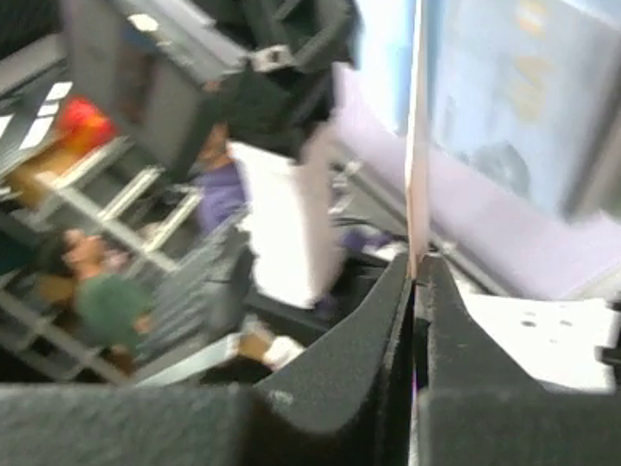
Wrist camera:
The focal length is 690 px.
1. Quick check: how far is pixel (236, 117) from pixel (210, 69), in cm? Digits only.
38.3
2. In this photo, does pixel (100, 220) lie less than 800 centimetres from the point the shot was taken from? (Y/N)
Y
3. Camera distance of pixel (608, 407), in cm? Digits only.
3.2
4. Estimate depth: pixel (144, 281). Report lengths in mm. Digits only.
4643
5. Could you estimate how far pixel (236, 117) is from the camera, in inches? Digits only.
17.9
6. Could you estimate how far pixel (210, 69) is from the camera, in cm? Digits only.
81.4
